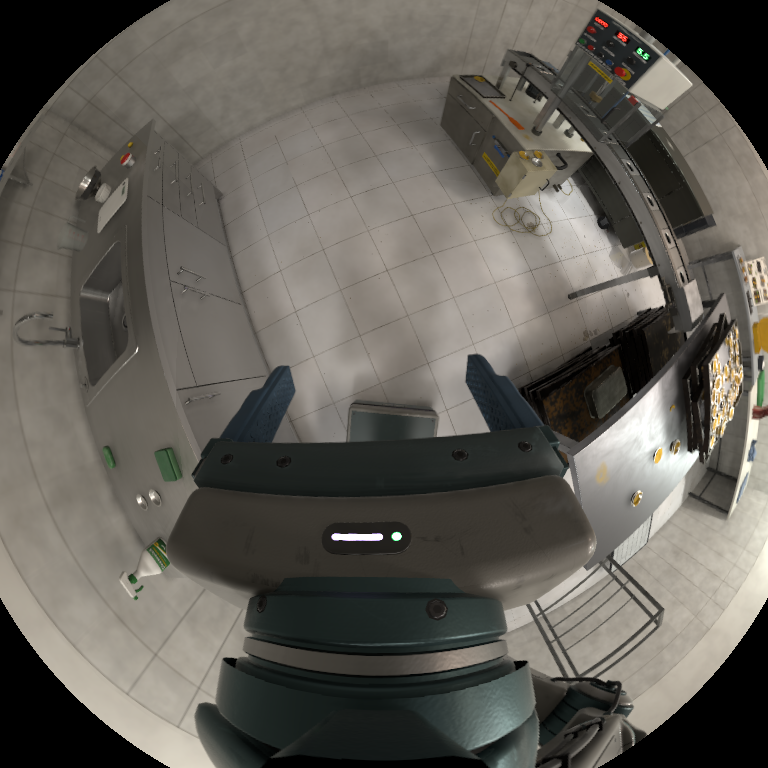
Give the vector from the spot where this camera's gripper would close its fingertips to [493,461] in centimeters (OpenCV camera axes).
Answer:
(3.3, 2.8, -9.7)

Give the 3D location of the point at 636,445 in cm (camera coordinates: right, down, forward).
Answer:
(87.9, 21.4, 60.5)

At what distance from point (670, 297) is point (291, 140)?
8.247 feet

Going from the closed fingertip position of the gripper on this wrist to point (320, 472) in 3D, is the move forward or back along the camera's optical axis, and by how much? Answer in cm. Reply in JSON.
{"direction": "back", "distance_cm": 9.6}

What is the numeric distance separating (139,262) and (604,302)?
2535 mm

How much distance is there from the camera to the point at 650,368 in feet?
3.104

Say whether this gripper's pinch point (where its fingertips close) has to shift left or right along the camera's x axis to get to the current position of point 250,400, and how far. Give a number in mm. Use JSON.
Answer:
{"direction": "left", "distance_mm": 65}

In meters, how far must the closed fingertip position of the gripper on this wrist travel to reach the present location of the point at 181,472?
0.763

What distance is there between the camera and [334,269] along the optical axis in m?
1.405

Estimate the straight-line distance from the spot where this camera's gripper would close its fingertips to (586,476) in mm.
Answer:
827

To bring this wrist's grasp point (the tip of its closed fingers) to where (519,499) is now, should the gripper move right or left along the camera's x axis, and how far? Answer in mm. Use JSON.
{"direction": "right", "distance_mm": 36}

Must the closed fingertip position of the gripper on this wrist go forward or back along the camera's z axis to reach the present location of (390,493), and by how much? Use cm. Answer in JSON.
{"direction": "back", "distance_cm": 10.2}

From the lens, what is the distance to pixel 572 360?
47.47 inches

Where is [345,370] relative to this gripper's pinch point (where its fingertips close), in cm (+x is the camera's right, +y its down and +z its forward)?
(-21.0, -6.8, 129.4)

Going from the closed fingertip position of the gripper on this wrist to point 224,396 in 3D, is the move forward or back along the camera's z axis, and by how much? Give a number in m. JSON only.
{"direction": "forward", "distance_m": 0.710}

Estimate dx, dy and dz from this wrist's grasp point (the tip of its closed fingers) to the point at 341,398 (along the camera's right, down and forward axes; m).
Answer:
(-0.235, 0.088, 1.309)

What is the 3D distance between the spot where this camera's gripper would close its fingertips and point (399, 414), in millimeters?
1072

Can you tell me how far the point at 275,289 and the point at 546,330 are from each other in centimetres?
167.5

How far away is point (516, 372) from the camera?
144.4cm

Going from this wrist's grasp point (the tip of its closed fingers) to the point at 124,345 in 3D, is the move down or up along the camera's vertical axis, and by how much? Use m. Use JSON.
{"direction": "up", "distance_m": 0.154}
